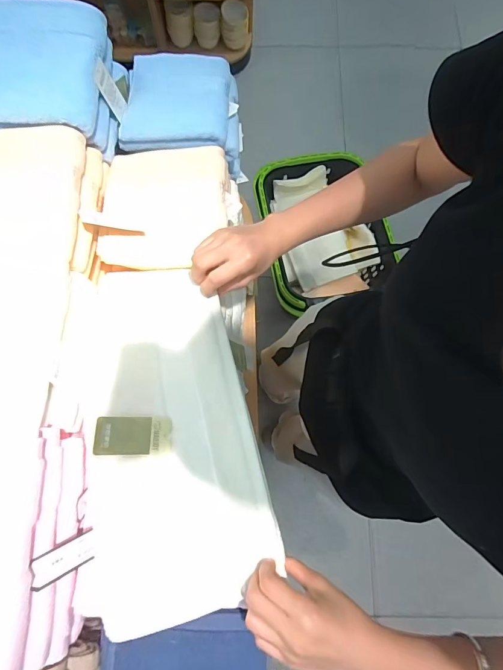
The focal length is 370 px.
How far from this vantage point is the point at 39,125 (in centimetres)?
44.6

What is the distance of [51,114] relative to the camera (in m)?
0.445

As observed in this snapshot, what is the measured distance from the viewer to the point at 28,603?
0.315 meters

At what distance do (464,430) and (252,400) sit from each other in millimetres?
581

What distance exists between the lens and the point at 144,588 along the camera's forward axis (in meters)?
0.362

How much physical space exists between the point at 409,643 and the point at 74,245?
514mm

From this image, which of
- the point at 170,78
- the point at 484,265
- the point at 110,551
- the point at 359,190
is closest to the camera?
the point at 484,265

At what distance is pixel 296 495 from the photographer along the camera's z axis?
1.409 meters

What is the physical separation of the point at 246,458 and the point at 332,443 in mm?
109

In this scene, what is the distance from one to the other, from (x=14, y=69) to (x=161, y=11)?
139.3 centimetres

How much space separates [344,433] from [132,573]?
26.0 centimetres

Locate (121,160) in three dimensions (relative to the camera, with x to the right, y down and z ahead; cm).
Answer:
(-18.9, -25.5, 52.3)

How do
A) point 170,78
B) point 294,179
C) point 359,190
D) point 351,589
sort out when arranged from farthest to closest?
point 351,589 > point 294,179 > point 170,78 > point 359,190

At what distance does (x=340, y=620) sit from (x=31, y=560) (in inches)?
10.82

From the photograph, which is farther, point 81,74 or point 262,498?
point 81,74

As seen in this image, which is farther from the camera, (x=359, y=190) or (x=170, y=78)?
(x=170, y=78)

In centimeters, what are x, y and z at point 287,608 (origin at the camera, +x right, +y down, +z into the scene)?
(3.0, 23.3, 33.0)

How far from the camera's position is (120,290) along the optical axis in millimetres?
506

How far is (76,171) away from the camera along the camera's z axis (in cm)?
44.7

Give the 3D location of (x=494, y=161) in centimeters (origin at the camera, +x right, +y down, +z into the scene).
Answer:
(15.0, -10.8, 22.9)

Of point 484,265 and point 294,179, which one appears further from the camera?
point 294,179

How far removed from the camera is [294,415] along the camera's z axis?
1323 millimetres

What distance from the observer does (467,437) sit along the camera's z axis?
0.743 feet
